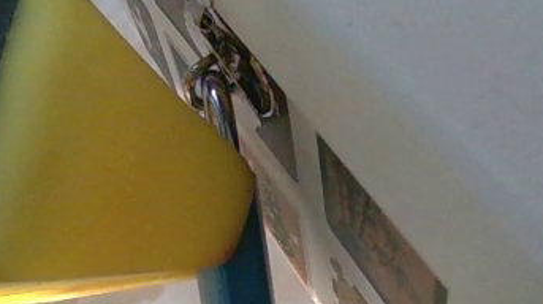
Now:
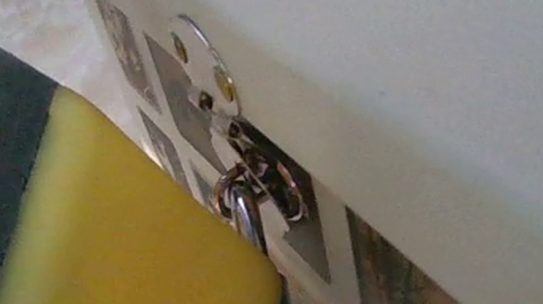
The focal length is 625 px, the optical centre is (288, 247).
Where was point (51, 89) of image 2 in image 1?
moved
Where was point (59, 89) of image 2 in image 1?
moved
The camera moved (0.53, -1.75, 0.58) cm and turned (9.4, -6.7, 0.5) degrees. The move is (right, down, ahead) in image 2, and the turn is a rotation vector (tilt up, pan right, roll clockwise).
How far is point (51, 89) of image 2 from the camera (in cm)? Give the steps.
Match in image 1: it moved, so can't triangulate
Estimated depth ~ 6.9 cm
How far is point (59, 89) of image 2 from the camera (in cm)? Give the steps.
Match in image 1: it moved, so can't triangulate
Estimated depth ~ 7.0 cm
